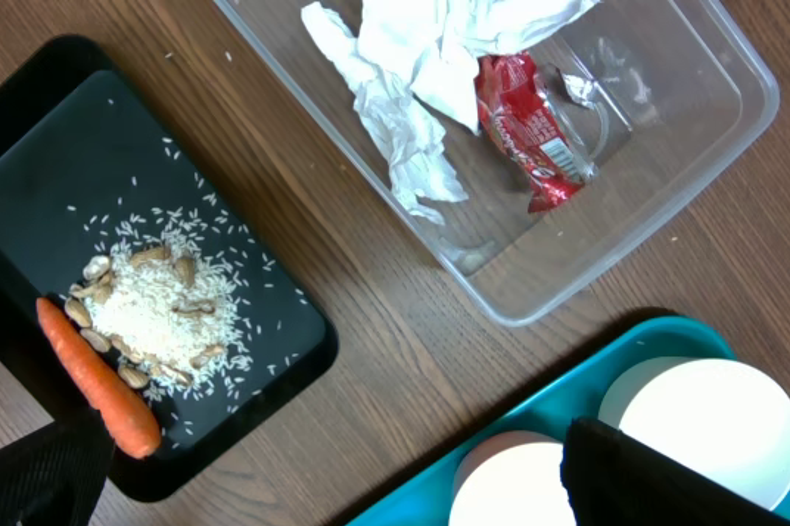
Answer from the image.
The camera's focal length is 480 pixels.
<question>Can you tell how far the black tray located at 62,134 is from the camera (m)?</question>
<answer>Looks like 0.329 meters.</answer>
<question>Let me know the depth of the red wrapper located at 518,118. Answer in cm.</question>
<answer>I'd estimate 30.9 centimeters.</answer>
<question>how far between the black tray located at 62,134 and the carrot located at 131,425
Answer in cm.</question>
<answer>My estimate is 20.6 centimeters.</answer>
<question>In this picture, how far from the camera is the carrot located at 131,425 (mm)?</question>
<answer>Approximately 326 millimeters.</answer>
